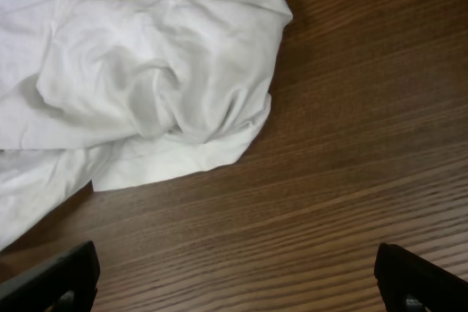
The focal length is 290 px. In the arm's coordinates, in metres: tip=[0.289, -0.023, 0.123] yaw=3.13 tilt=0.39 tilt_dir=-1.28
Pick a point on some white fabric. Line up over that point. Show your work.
White fabric: at (115, 78)
Spot straight below the gripper: (265, 184)
Offset right in the picture ≈ -0.113 m
Offset up in the picture ≈ 0.082 m
Picture right, in the arm's axes = (cos(yaw), sin(yaw)) = (cos(3.13), sin(3.13)) = (-1.000, 0.012)
Picture up, in the arm's axes = (-sin(yaw), cos(yaw)) = (-0.012, -1.000)
Move = offset right × picture right + offset up × picture up = -0.113 × (-1.000, 0.012) + 0.082 × (-0.012, -1.000) = (0.112, -0.083) m
New position = tip + move = (0.289, -0.023) + (0.112, -0.083) = (0.401, -0.106) m
Distance to move = √(0.112² + (-0.083)²) = 0.139 m
Already lined up (within 0.02 m)? 0.139 ≥ 0.02, so no
